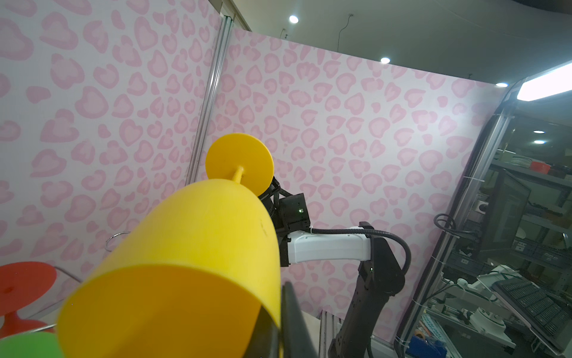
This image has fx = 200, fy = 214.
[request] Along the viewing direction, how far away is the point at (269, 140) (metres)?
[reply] Approximately 0.851 metres.
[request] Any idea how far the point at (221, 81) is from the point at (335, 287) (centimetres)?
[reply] ~94.6 centimetres
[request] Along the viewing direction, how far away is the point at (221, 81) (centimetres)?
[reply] Depth: 86.9 centimetres.
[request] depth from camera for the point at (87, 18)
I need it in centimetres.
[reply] 45.0 centimetres.
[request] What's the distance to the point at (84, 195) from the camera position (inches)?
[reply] Its depth is about 21.4 inches.
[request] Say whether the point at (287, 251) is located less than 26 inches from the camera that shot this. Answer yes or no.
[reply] yes
